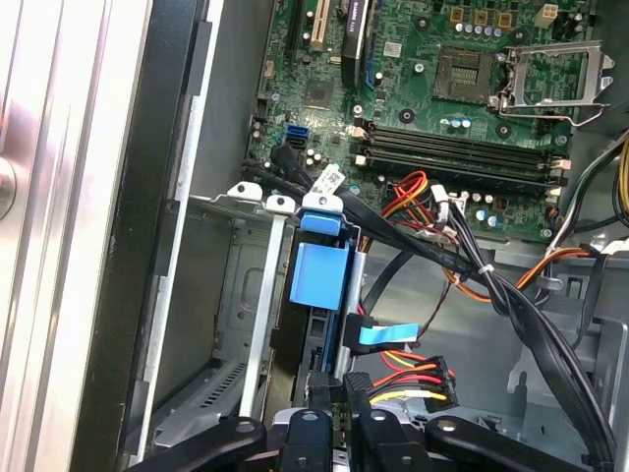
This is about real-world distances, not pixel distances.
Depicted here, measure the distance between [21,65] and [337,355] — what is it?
389 mm

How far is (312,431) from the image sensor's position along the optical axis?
4.05 inches

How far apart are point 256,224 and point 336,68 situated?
0.142 metres

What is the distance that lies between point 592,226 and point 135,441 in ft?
1.095

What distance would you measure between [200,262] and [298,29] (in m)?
0.199

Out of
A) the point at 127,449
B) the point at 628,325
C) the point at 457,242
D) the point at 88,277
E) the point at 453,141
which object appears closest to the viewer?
the point at 127,449

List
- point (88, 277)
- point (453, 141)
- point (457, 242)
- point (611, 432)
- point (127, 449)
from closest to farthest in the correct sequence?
point (127, 449)
point (611, 432)
point (457, 242)
point (453, 141)
point (88, 277)

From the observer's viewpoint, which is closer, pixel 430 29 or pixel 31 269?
pixel 430 29

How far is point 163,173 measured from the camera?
0.156 meters

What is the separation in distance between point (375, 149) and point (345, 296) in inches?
6.29

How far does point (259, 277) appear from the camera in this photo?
0.325 metres

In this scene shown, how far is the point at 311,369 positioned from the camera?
6.73 inches

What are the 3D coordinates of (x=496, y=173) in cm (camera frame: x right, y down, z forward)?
(13.8, -5.0, 29.1)

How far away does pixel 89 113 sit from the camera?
1.135ft

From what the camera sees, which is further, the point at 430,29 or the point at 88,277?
the point at 88,277

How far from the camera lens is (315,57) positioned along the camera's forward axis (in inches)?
12.27

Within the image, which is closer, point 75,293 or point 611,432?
point 611,432

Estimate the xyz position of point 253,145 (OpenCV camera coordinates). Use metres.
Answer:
(-0.047, -0.076, 0.312)

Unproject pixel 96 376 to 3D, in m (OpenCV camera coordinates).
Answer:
(-0.087, 0.055, 0.156)

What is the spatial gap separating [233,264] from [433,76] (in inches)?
8.67

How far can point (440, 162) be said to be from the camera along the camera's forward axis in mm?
294

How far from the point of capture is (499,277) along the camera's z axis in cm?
24.7

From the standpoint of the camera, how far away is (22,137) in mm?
350
